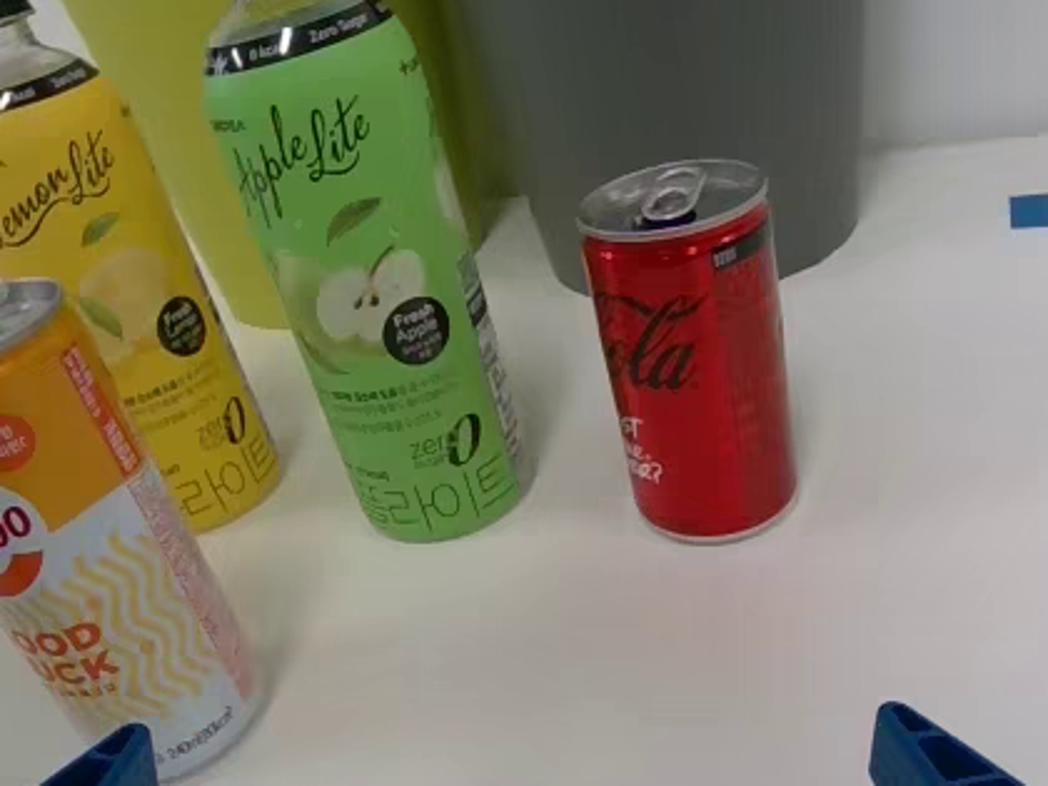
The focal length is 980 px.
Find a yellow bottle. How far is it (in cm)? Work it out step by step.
Location: (38, 160)
Edges: (2, 276), (165, 195)
Apparent size = sqrt((165 - 2)**2 + (276 - 195)**2) = 182 px
True size ~ 5.9 cm
Depth = focal length * true size / apparent size = 980 * 5.9 / 182 = 31.8 cm
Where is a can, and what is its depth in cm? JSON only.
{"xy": [682, 288], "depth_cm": 25.3}
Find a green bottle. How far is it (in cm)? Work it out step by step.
Location: (325, 121)
Edges: (252, 230), (446, 165)
Apparent size = sqrt((446 - 252)**2 + (230 - 165)**2) = 205 px
True size ~ 6.0 cm
Depth = focal length * true size / apparent size = 980 * 6.0 / 205 = 28.7 cm
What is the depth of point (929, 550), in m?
0.280
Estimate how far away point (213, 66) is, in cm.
26.6
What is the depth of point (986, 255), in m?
0.415
